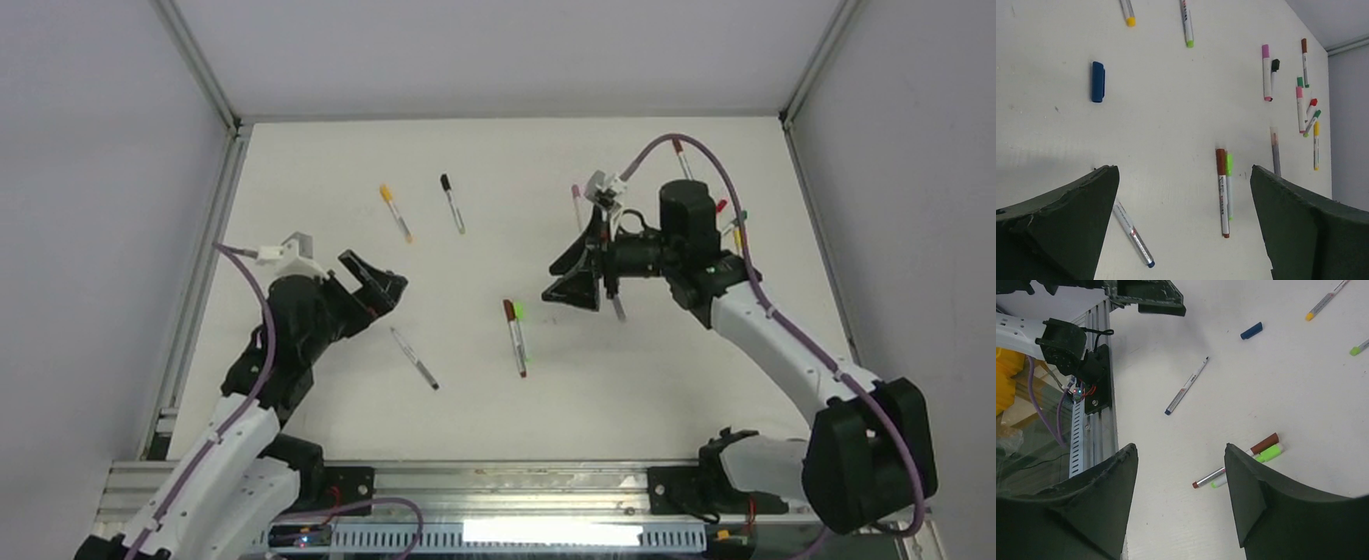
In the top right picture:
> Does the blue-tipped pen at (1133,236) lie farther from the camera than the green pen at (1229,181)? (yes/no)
no
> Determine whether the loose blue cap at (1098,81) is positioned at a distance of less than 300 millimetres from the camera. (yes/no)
yes
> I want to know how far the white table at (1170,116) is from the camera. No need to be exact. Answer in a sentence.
The estimated depth of the white table at (1170,116) from the camera is 311 millimetres.
